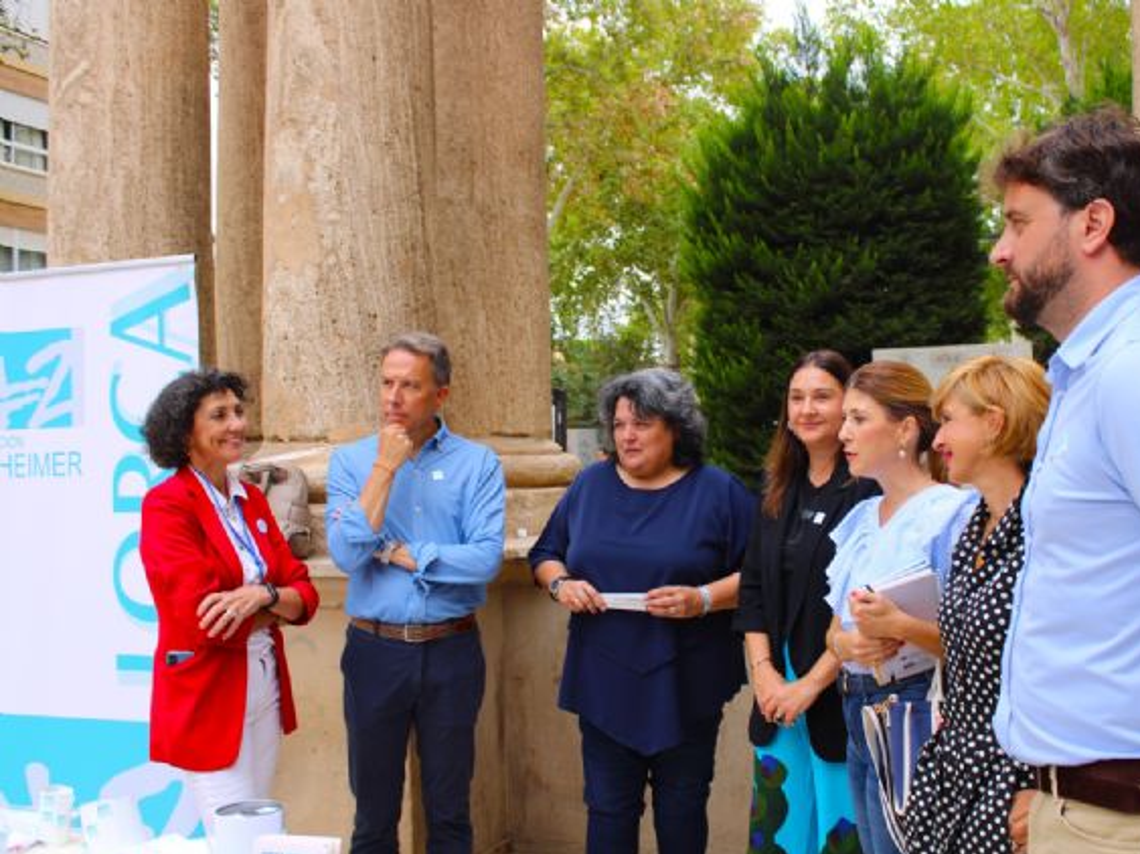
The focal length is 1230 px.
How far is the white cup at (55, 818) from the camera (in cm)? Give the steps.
Edge pixels: (55, 785), (55, 845)
Actual size: about 16.2 cm
Size in the image = 845 - 785 = 60 px
Depth = focal length * actual size / size in the image = 1230 * 16.2 / 60 = 332.1 cm
